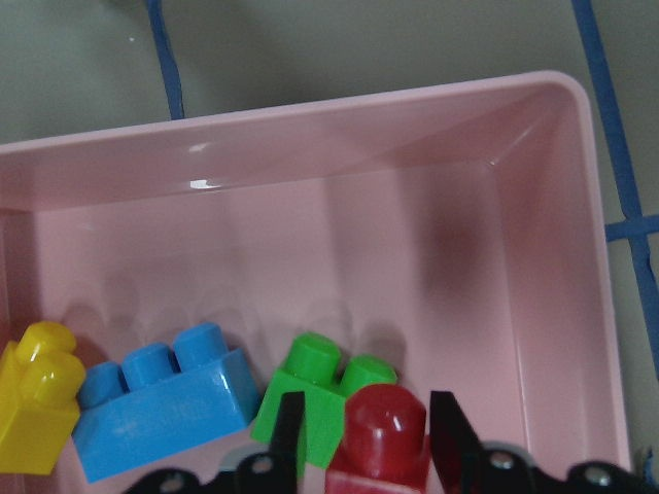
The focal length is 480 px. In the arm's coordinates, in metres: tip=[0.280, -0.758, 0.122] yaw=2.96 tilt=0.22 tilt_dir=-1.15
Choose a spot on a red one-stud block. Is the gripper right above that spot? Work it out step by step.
Red one-stud block: at (383, 436)
Going straight down, the gripper lands at: (367, 422)
Offset right in the image: about 0.005 m
Offset up in the image: about -0.001 m
Image right, in the arm's axes = (cos(yaw), sin(yaw)) = (cos(2.96), sin(2.96)) = (-0.984, 0.181)
Image up, in the arm's axes = (-sin(yaw), cos(yaw)) = (-0.181, -0.984)
Move = offset right * image right + offset up * image up = 0.005 * (-0.984, 0.181) + (-0.001) * (-0.181, -0.984) = (-0.005, 0.002) m
Goal = tip + move = (0.280, -0.758) + (-0.005, 0.002) = (0.275, -0.756) m
Length of the move = sqrt((-0.005)^2 + 0.002^2) = 0.005 m
Lined up (within 0.02 m)? 0.005 < 0.02, so yes
